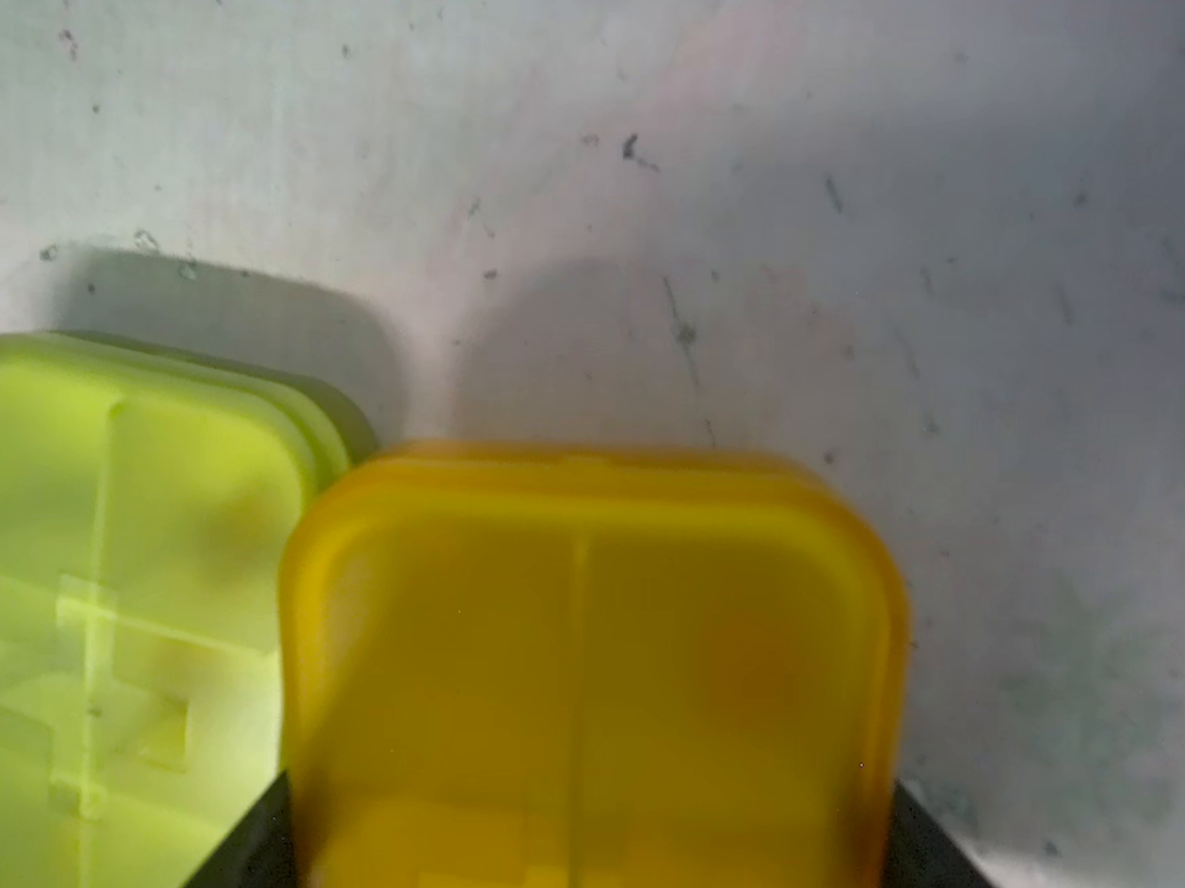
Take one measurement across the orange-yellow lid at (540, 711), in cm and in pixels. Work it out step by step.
True size ≈ 7.0 cm
Edge pixels: (285, 711), (898, 711)
Size in pixels = 898 - 285 = 613 px
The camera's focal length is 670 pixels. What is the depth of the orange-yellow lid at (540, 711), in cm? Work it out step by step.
Distance = focal length * true size / size in pixels = 670 * 7.0 / 613 = 7.7 cm
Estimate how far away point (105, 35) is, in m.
0.115
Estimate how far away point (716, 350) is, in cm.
10.0
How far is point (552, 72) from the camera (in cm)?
10.0
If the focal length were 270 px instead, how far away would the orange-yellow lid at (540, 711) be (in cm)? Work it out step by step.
Distance = focal length * true size / size in pixels = 270 * 7.0 / 613 = 3.1 cm
